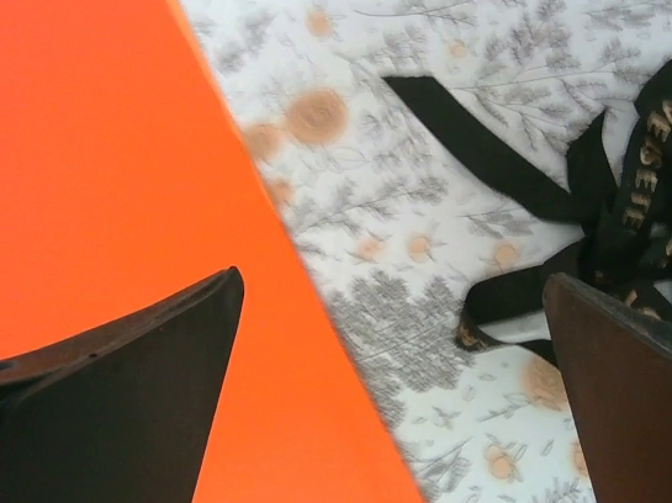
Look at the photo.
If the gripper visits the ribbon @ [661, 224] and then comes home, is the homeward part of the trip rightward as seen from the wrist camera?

no

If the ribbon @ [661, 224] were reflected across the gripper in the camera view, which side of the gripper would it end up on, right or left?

left

